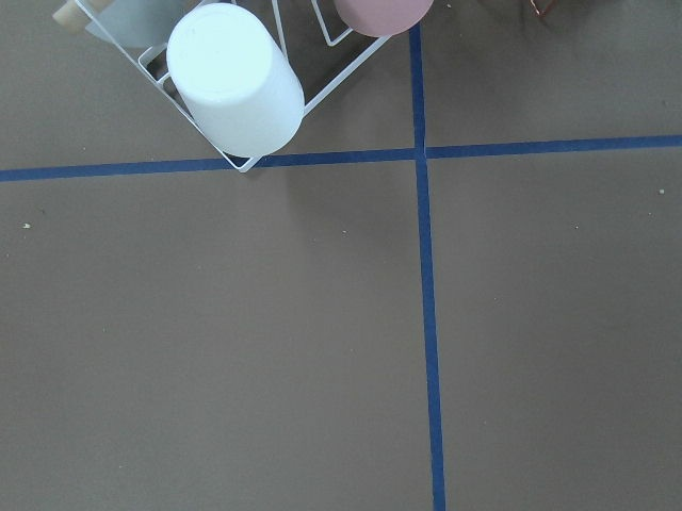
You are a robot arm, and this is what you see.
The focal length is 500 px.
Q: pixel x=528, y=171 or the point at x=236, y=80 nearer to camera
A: point at x=236, y=80
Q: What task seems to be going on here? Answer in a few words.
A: Perhaps handling cups on a rack
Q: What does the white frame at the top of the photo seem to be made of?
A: It seems to be made of white-coated metal wire.
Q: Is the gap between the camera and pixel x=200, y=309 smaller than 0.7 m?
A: yep
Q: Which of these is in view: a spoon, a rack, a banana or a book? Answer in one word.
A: Rack
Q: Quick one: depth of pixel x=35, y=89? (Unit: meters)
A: 0.438
